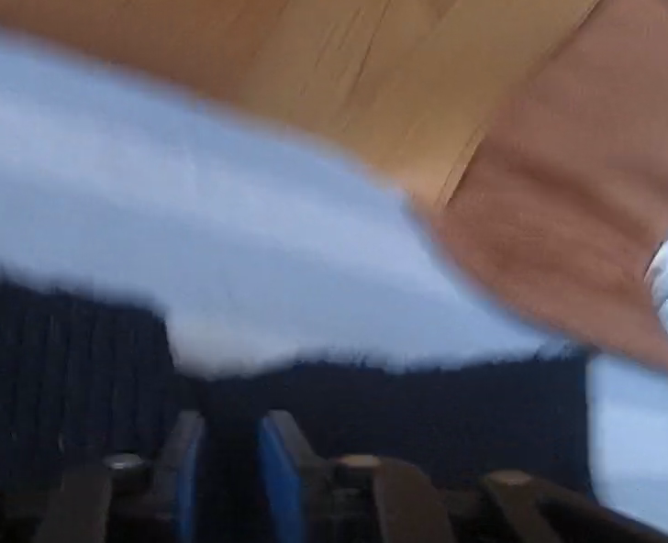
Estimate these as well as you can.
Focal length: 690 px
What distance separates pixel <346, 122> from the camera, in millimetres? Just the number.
472

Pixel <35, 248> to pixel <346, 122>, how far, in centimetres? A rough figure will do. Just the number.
27

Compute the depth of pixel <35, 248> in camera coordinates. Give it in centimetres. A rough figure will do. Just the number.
26

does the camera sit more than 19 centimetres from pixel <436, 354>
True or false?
True.

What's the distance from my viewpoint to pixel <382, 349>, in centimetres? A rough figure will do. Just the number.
35

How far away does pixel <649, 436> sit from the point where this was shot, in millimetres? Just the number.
483

